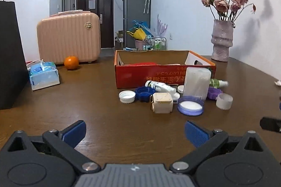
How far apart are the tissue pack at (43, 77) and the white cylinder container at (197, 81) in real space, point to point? Approx. 17.7 inches.
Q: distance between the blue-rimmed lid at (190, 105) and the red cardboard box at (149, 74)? Approx. 5.9 inches.
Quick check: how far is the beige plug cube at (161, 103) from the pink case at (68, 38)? Approx. 20.3 inches.
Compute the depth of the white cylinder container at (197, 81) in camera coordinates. Approx. 14.1 inches.
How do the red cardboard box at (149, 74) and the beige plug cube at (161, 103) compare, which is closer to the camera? The beige plug cube.
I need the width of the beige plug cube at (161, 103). Approx. 1.8 inches.
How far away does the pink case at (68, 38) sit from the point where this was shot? Approx. 24.3 inches.
